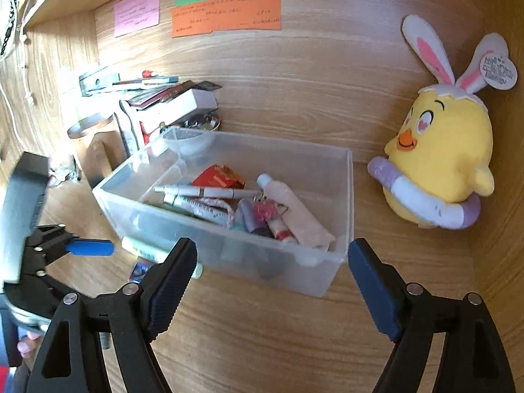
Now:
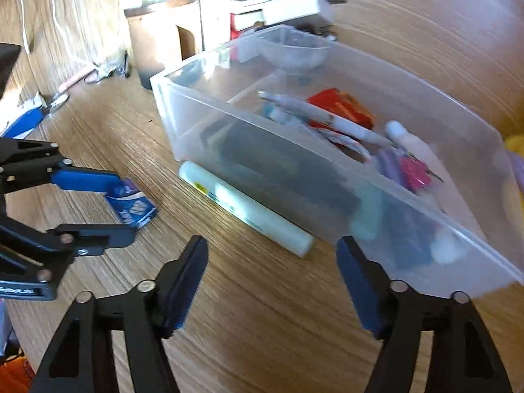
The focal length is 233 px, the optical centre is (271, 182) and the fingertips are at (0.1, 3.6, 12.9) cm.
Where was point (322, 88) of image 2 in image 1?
[206, 166]
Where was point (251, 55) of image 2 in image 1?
[162, 150]
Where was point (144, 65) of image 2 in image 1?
[89, 173]
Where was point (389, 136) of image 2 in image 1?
[259, 186]
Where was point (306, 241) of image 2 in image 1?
[199, 268]
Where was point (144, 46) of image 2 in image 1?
[85, 159]
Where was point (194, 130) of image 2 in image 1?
[123, 219]
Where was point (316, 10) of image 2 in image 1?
[195, 106]
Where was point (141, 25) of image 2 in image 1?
[80, 144]
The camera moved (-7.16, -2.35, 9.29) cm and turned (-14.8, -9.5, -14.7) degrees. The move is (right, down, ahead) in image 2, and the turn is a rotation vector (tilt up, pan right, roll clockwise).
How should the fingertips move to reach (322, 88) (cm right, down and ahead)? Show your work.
Match in image 1: (206, 166)
Lens distortion: too large to triangulate
Estimated depth ~ 23.7 cm
Right of the camera ~ 5.6 cm
Down from the camera ~ -10.4 cm
From the fingertips = (right, down, depth) - fingertips = (5.6, -10.4, 23.7) - (0.1, 3.6, 12.9) = (5.5, -14.0, 10.8) cm
Is that point where the fingertips would close? no
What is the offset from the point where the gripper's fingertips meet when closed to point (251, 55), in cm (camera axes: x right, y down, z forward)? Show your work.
Match in image 1: (162, 150)
Lens distortion: too large to triangulate
Estimated depth ~ 19.2 cm
Right of the camera ~ -1.8 cm
Down from the camera ~ -11.8 cm
From the fingertips = (right, down, depth) - fingertips = (-1.8, -11.8, 19.2) - (0.1, 3.6, 12.9) = (-1.9, -15.4, 6.3) cm
Is that point where the fingertips would close? no
